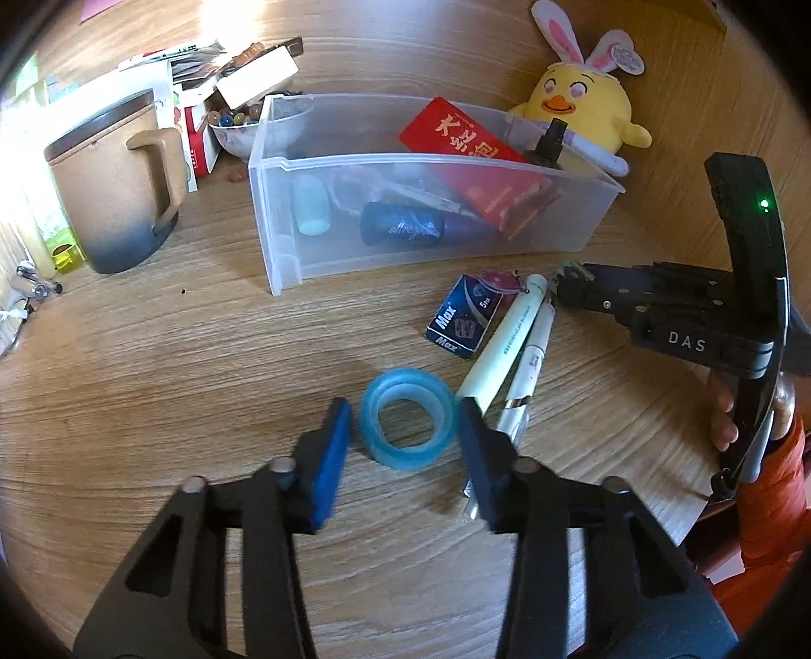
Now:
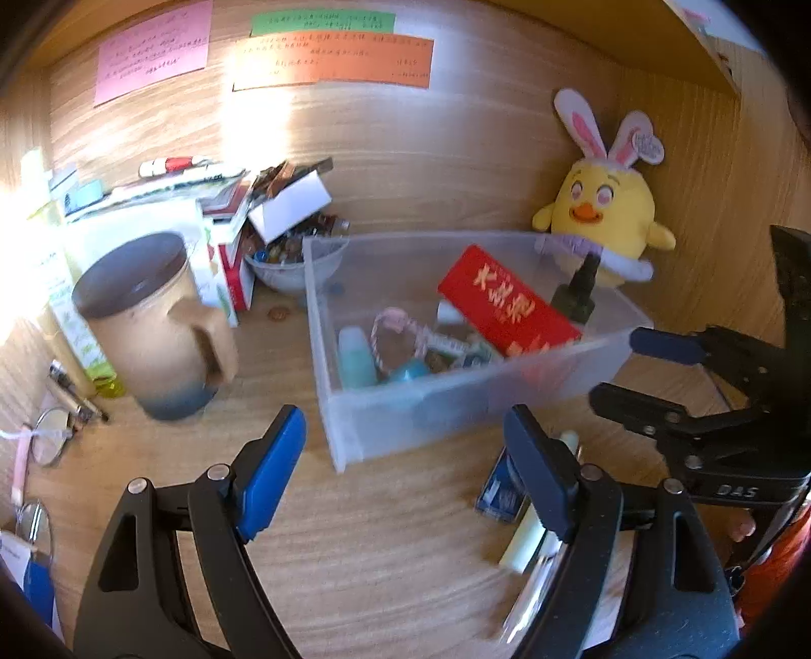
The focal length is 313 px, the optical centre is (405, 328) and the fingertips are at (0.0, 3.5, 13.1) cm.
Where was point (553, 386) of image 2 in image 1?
[516, 229]
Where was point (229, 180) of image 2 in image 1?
[201, 56]
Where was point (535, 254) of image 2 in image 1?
[503, 122]
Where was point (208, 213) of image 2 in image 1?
[178, 79]
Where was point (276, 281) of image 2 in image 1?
[238, 143]
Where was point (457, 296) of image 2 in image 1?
[418, 143]
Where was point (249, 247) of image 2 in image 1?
[215, 117]
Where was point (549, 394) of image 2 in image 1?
[512, 237]
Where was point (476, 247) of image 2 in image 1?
[440, 98]
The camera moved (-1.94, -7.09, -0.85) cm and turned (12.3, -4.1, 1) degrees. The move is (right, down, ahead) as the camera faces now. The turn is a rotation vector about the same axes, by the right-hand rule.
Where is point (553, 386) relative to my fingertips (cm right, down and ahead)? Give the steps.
Match in image 1: (516, 229)
Lens distortion: too large to triangulate
Estimated depth ≈ 19.9 cm
Right of the camera ≈ 10.3 cm
Down from the camera ≈ 4.0 cm
From the fingertips = (right, down, depth) − fingertips = (10.3, 4.0, 19.9) − (0.0, 3.5, 13.1) = (10.3, 0.5, 6.8) cm
Between the fingers? no
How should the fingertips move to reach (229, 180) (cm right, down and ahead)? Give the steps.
Match in image 1: (201, 56)
Lens distortion: too large to triangulate
Estimated depth ≈ 19.1 cm
Right of the camera ≈ -13.5 cm
Down from the camera ≈ -11.3 cm
From the fingertips = (right, down, depth) − fingertips = (-13.5, -11.3, 19.1) − (0.0, 3.5, 13.1) = (-13.5, -14.8, 6.0) cm
Between the fingers? no
